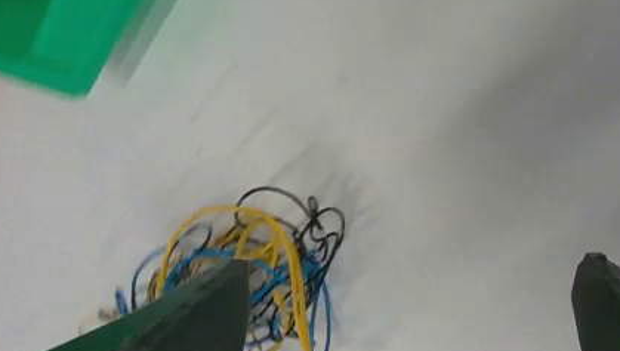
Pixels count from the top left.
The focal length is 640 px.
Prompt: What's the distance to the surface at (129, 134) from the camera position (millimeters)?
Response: I'd estimate 362 millimeters.

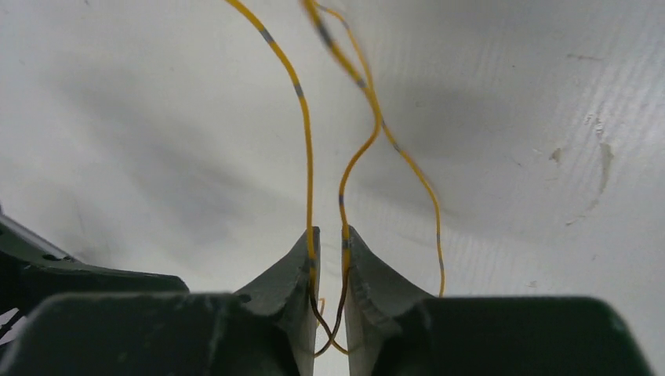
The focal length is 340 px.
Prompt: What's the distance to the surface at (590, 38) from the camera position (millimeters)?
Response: I'd estimate 119 millimeters.

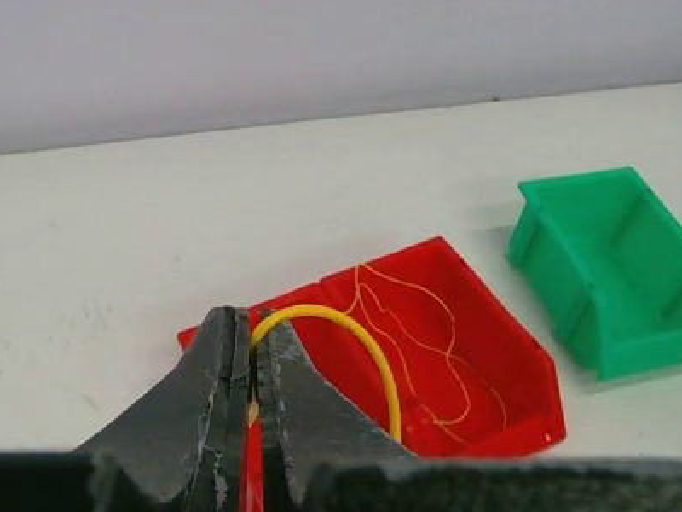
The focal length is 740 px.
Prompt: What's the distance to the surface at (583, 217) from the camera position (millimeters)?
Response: I'd estimate 738 millimeters.

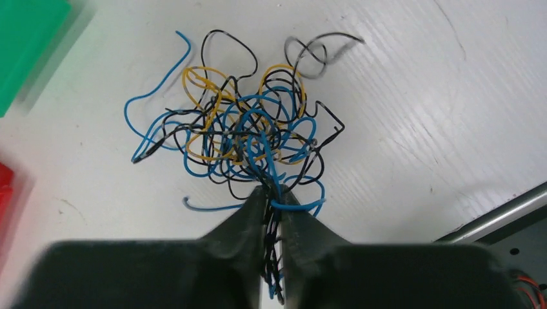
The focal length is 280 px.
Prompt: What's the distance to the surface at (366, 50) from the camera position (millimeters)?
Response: I'd estimate 198 millimeters.

